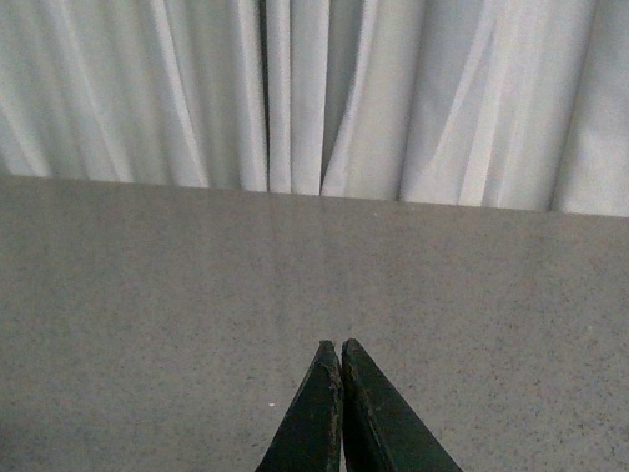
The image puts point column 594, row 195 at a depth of 587 mm.
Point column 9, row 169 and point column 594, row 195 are 828 mm apart.
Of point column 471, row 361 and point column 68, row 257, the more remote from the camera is point column 68, row 257.
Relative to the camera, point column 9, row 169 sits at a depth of 764 mm.
